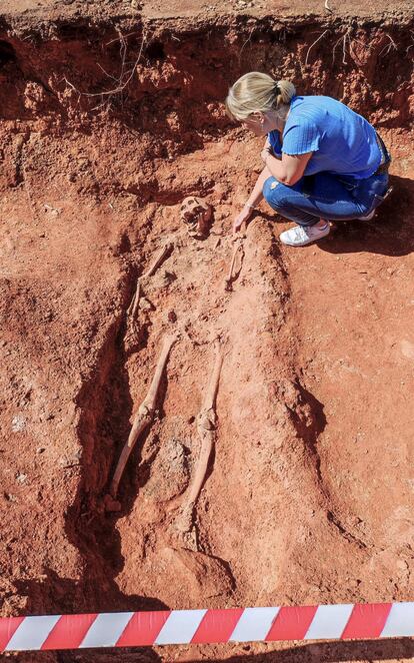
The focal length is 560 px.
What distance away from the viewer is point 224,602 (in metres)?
3.17

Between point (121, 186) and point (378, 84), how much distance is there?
92.8 inches

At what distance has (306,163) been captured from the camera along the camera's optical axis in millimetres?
3568

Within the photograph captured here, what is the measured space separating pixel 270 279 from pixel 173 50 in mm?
2032

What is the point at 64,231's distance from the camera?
4719 millimetres

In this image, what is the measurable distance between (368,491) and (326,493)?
277 mm

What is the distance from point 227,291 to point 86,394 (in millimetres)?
1396

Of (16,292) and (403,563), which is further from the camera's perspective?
(16,292)

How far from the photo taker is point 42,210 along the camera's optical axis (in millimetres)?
4848

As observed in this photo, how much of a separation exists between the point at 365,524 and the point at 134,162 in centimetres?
345

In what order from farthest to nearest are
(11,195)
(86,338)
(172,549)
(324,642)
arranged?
1. (11,195)
2. (86,338)
3. (172,549)
4. (324,642)

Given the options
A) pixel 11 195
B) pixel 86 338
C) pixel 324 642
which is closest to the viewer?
pixel 324 642

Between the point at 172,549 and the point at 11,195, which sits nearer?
the point at 172,549

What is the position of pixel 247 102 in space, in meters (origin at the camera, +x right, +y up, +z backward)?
(0.24, 1.35, -3.27)

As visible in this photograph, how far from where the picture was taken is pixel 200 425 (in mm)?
3873

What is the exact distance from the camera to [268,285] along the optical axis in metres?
4.24

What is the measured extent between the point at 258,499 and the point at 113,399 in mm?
1247

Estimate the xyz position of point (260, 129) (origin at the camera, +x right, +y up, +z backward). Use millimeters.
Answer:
(331, 1251, -3443)

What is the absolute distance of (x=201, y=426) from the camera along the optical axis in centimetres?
386

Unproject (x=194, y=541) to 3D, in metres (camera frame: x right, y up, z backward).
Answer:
(-0.08, -1.29, -3.43)

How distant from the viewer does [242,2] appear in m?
4.48

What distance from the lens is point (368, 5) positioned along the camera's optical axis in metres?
4.48

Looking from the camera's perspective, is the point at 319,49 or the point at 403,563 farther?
the point at 319,49
